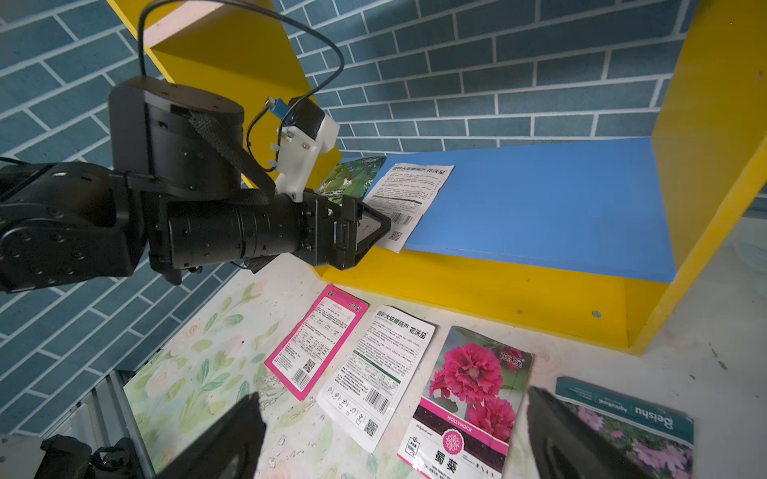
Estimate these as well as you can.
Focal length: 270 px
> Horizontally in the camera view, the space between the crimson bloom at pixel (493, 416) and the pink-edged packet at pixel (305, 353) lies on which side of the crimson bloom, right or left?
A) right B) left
B)
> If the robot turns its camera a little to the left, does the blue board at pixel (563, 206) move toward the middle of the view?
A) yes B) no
B)
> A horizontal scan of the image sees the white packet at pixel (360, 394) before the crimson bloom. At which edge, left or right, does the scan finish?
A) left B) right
B)
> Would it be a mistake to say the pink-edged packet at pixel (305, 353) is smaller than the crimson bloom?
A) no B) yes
B)
